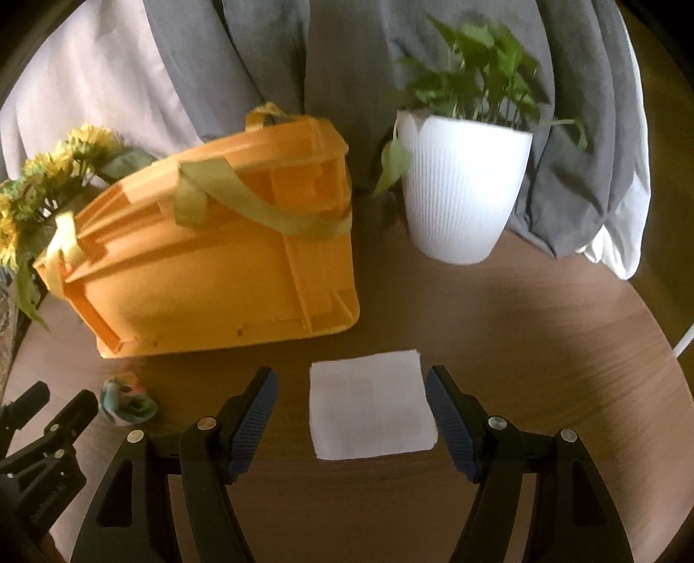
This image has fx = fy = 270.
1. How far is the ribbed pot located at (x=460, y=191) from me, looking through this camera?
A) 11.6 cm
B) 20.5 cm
B)
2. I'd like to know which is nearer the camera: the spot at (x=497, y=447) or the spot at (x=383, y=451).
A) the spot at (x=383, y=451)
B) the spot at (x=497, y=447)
B)
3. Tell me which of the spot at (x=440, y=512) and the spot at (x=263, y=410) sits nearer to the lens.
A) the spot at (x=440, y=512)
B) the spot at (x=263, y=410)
B)
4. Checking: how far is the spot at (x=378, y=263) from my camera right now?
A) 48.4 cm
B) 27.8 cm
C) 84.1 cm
B)
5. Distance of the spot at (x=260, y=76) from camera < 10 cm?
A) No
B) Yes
A)
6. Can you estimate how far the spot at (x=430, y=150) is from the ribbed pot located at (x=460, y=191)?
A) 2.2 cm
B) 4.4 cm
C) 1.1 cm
B)
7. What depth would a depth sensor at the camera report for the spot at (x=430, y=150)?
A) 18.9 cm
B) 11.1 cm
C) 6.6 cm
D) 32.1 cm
A)
